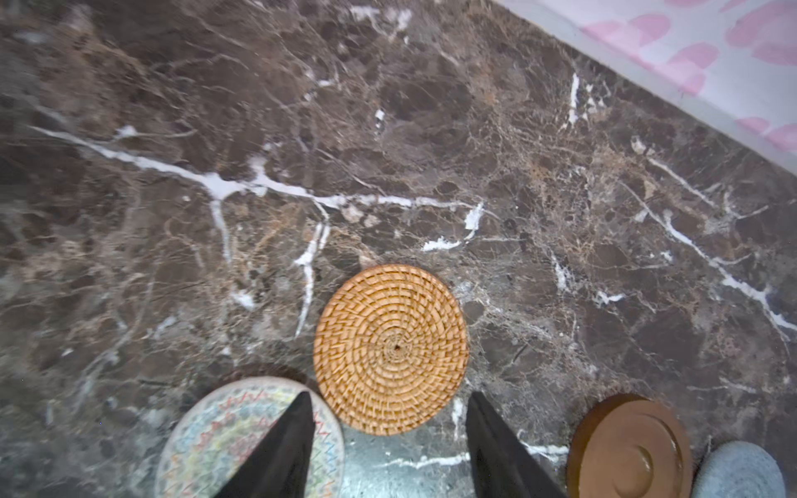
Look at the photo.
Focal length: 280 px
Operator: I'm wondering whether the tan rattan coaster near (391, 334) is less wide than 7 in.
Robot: yes
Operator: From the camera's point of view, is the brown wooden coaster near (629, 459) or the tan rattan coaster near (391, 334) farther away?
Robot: the brown wooden coaster
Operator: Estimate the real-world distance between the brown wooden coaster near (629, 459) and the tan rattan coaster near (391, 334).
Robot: 8.5 in
